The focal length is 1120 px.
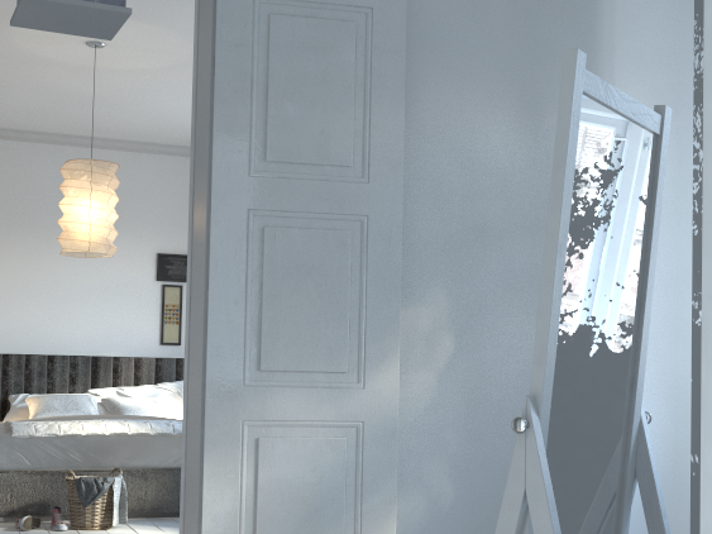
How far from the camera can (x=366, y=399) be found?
3.87 m

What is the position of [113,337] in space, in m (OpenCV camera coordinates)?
(-1.98, 0.58, 9.26)

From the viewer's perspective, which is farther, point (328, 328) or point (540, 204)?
point (540, 204)

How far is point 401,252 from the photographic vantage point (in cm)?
395

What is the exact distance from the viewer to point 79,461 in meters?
6.96

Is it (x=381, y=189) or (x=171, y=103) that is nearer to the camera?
(x=381, y=189)

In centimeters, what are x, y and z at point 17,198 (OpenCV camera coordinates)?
(-270, -54, 911)

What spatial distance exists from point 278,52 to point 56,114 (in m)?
4.98

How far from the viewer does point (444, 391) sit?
415cm

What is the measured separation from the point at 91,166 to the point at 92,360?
299 cm

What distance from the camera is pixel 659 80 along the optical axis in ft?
15.1

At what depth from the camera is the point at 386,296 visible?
12.9ft

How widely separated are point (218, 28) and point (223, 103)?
256 millimetres

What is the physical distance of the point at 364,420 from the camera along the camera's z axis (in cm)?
387

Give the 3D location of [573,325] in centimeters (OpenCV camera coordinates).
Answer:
(39, 11, 200)

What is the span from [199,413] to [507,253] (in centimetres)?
132

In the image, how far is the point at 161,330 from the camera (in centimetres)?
940

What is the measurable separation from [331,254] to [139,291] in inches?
226

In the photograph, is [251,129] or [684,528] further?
[684,528]

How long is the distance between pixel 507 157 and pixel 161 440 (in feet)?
12.1

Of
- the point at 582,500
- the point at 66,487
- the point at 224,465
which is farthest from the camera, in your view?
the point at 66,487

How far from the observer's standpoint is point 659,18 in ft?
15.2

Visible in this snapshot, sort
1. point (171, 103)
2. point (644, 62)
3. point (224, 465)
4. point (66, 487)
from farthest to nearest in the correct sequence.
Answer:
point (171, 103)
point (66, 487)
point (644, 62)
point (224, 465)
